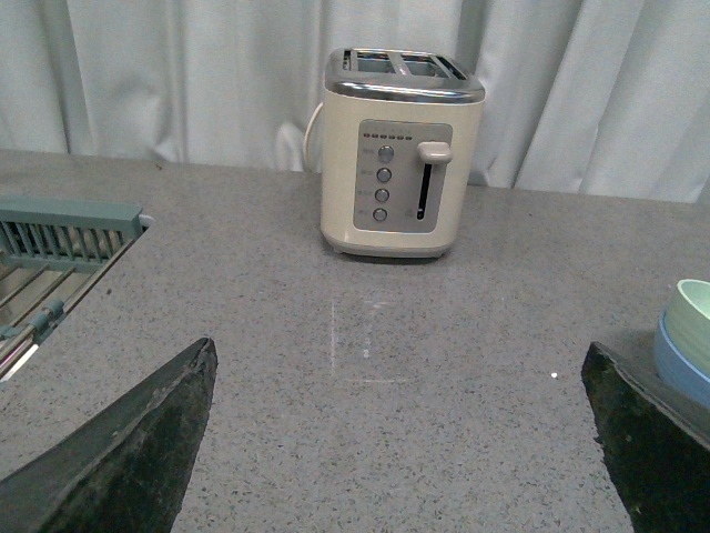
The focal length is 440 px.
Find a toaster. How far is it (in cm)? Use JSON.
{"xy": [403, 110], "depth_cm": 39.2}
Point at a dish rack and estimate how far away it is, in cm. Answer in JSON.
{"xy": [60, 244], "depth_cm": 58.7}
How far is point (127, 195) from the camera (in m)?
0.606
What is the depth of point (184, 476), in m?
0.086
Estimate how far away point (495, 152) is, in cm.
67.9
